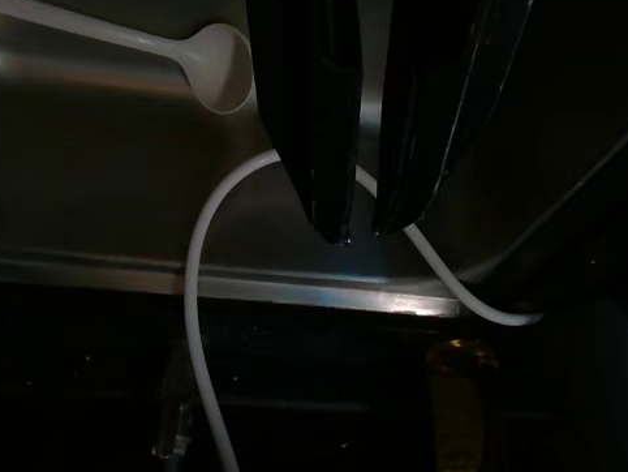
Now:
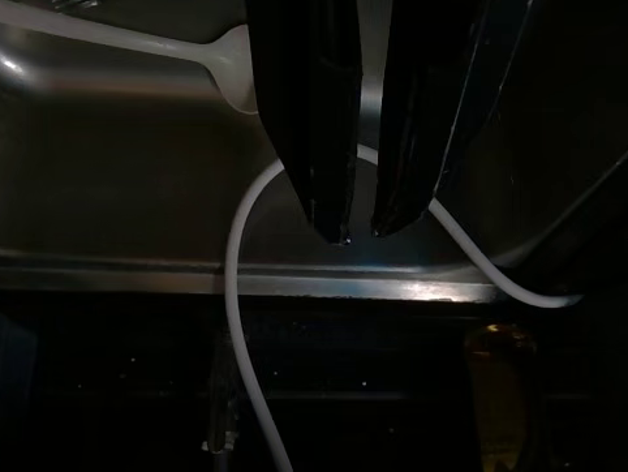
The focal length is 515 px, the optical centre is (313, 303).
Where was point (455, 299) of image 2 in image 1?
[419, 312]
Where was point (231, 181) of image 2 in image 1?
[198, 181]
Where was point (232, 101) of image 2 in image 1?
[204, 99]
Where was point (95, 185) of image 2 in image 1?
[57, 176]
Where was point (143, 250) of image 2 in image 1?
[102, 246]
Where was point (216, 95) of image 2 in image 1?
[188, 93]
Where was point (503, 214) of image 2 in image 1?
[469, 229]
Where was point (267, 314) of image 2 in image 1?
[227, 318]
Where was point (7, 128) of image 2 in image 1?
out of view
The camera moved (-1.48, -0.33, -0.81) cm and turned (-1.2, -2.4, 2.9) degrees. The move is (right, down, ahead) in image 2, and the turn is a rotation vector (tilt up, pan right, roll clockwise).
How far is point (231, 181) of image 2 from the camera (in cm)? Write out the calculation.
In image 1: (198, 181)
Lens distortion: small
Corrected for the turn = (198, 181) rotated by (1.2, 2.4, -2.9) degrees = (214, 176)
Disparity in x = 214 − 231 = -17 px
Pixels from centre = 214 − 313 = -99 px
Depth = (focal length × move right − pixels from centre × move ahead) ÷ disparity = (515 × (-1.48) − (-99) × (-0.81)) ÷ (-17) = (-762.2 − 80.19) ÷ (-17) = -842.39 ÷ (-17) = 49.6 cm
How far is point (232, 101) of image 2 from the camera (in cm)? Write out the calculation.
In image 1: (204, 99)
Lens distortion: small
Corrected for the turn = (204, 99) rotated by (1.2, 2.4, -2.9) degrees = (215, 93)
Disparity in x = 215 − 232 = -17 px
Pixels from centre = 215 − 313 = -98 px
Depth = (focal length × move right − pixels from centre × move ahead) ÷ disparity = (515 × (-1.48) − (-98) × (-0.81)) ÷ (-17) = (-762.2 − 79.38) ÷ (-17) = -841.58 ÷ (-17) = 49.5 cm
